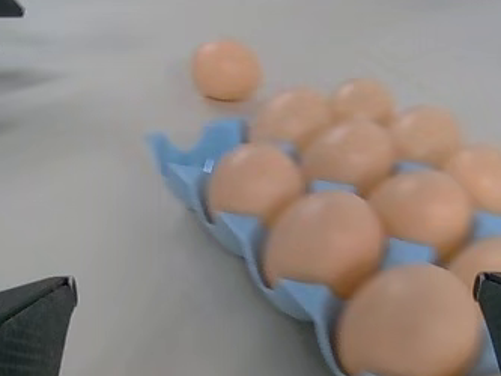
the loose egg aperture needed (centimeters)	5.0
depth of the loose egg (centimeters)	39.9
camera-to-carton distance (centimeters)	23.0
